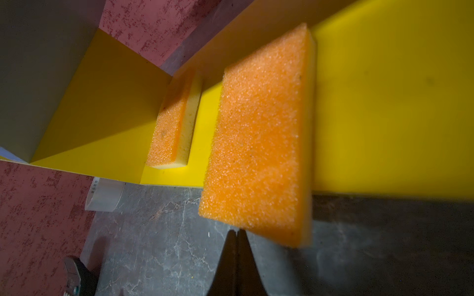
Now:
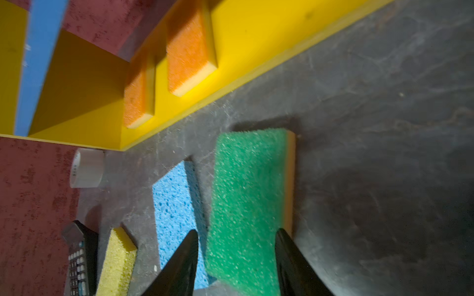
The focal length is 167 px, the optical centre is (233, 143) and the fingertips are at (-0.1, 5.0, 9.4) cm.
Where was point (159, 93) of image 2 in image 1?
[198, 133]
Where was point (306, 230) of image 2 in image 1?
out of view
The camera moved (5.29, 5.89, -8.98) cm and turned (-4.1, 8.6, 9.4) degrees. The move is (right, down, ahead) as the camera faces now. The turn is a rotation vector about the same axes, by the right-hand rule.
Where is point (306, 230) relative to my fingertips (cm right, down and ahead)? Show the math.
Same point in image 1: out of view, so can't triangulate
Estimated depth ≈ 11.9 cm
Right of the camera ≈ 5.2 cm
Down from the camera ≈ 5.8 cm
Offset = (right, down, depth) - fingertips = (5.2, 5.8, 11.9) - (-0.1, 5.0, 9.4) = (5.3, 0.8, 2.5) cm
If I closed now, would that point be between the fingertips? no
